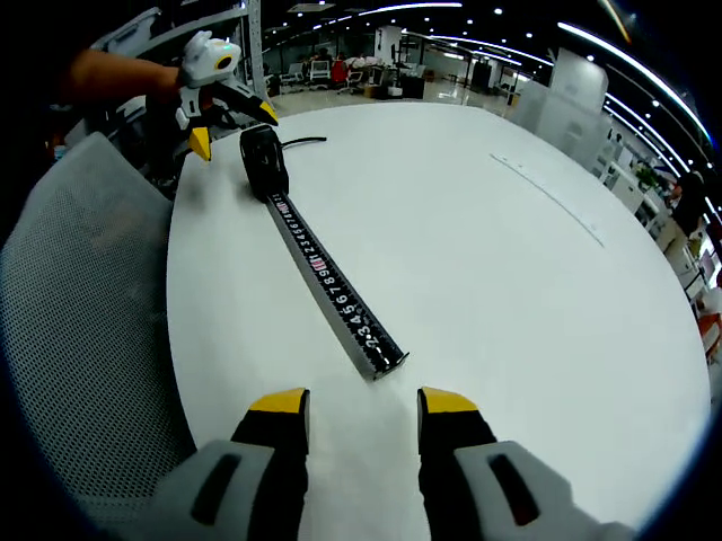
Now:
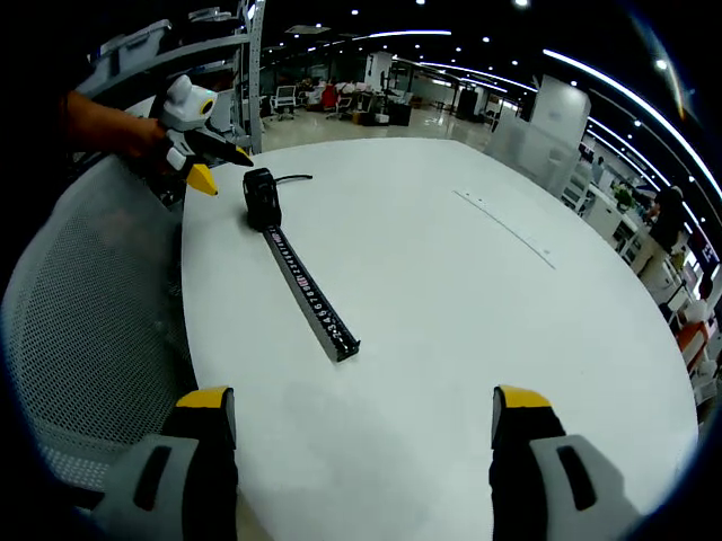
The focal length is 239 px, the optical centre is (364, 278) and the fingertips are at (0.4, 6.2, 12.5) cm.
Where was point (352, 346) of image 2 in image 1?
[396, 359]
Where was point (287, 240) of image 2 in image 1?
[296, 210]
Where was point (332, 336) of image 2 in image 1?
[365, 344]
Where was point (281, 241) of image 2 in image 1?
[289, 212]
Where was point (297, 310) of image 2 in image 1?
[310, 300]
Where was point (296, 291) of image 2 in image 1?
[308, 276]
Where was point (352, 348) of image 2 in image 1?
[395, 362]
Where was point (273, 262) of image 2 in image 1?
[279, 238]
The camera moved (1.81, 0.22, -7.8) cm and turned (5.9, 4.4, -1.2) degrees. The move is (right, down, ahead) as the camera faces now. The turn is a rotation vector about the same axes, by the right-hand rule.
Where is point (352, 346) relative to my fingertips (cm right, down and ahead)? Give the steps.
Same point in image 1: (396, 359)
Lens distortion: small
Without the rotation = (396, 359) rotated by (-5.9, -4.4, 1.2) degrees = (376, 387)
Disparity in y = 387 - 346 = 41 px
Pixels from centre = 387 - 278 = 109 px
Depth = (focal length * move down - pixels from centre * move ahead) / disparity = (239 * 0.22 - 109 * (-7.8)) / 41 = (52.58 - (-850.2)) / 41 = 902.78 / 41 = 22.0 cm
Right of the camera ≈ -1.1 cm
Down from the camera ≈ 6.5 cm
From the fingertips = (right, down, depth) - fingertips = (-1.1, 6.5, 22.0) - (0.4, 6.2, 12.5) = (-1.5, 0.3, 9.5) cm
Between the fingers? no
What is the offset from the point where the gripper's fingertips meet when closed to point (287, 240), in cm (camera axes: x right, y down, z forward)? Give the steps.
Same point in image 1: (296, 210)
Lens distortion: small
Without the rotation = (296, 210) rotated by (-5.9, -4.4, 1.2) degrees = (279, 233)
Disparity in x = 279 - 287 = -8 px, too small to triangulate
Depth by eye ≈ 32.3 cm
Right of the camera ≈ -11.0 cm
Down from the camera ≈ -5.3 cm
From the fingertips = (right, down, depth) - fingertips = (-11.0, -5.3, 32.3) - (0.4, 6.2, 12.5) = (-11.4, -11.5, 19.8) cm
Between the fingers? no
